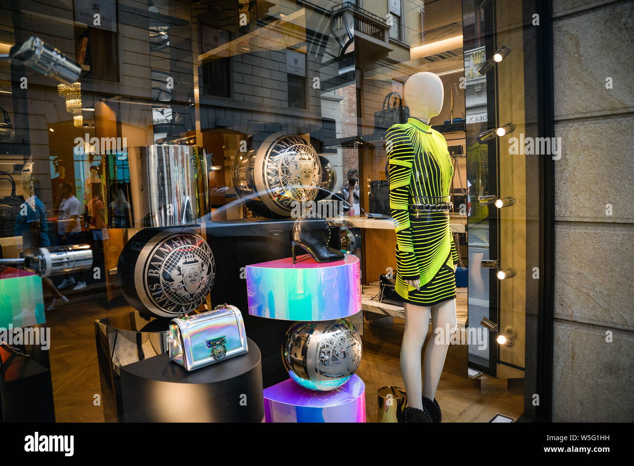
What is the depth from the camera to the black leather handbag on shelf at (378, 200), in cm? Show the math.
Edge pixels: (379, 180), (380, 214)
Physical size across the line of sight: about 15.9 cm
Size in pixels = sqrt((380 - 379)^2 + (214 - 180)^2) = 34 px
Focal length: about 350 px
Distance from the camera = focal length * physical size / size in pixels = 350 * 15.9 / 34 = 163.7 cm
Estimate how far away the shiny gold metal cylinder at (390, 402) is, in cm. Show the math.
Edge pixels: (392, 386), (392, 422)
Physical size across the line of sight: about 14.7 cm
Size in pixels = 422 - 386 = 36 px
Distance from the camera = focal length * physical size / size in pixels = 350 * 14.7 / 36 = 142.9 cm
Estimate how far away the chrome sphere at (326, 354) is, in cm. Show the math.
Edge pixels: (281, 354), (361, 354)
Physical size across the line of sight: about 30.0 cm
Size in pixels = 361 - 281 = 80 px
Distance from the camera = focal length * physical size / size in pixels = 350 * 30.0 / 80 = 131.2 cm
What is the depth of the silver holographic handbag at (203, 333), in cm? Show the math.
Edge pixels: (168, 348), (244, 327)
Physical size across the line of sight: about 24.7 cm
Size in pixels = sqrt((244 - 168)^2 + (348 - 327)^2) = 79 px
Distance from the camera = focal length * physical size / size in pixels = 350 * 24.7 / 79 = 109.4 cm
